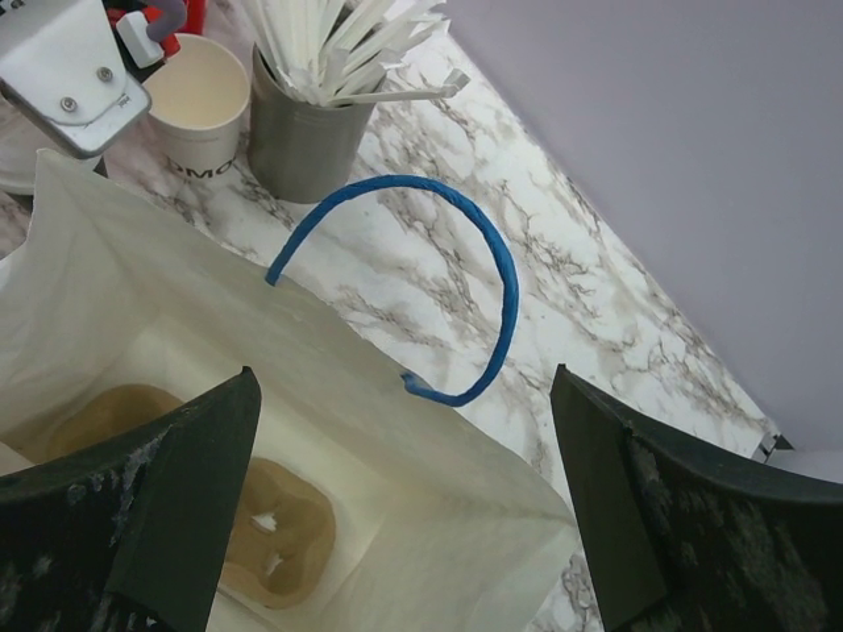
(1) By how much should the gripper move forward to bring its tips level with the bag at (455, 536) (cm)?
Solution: ~2 centimeters
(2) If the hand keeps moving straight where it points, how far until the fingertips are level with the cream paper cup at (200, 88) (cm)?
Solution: ~34 centimeters
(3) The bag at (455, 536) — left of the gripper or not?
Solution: No
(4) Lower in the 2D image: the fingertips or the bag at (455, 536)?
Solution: The bag at (455, 536)
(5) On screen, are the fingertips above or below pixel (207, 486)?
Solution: Above
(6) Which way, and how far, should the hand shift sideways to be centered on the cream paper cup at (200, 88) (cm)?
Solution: 18 centimeters left
